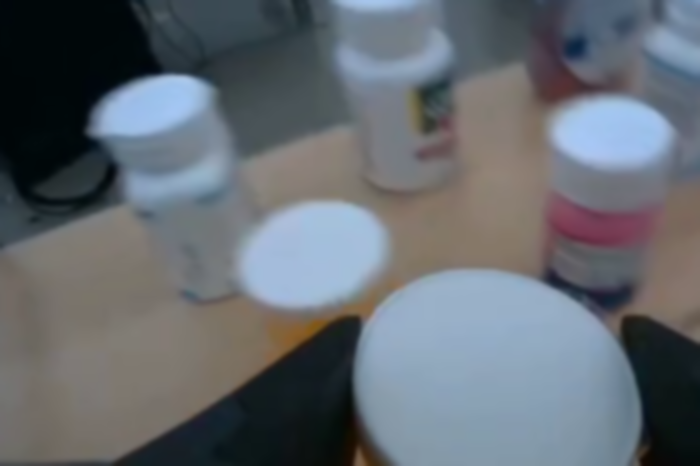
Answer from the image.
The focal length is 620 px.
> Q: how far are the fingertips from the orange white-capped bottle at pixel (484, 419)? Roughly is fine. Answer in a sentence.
That's about 2 centimetres.
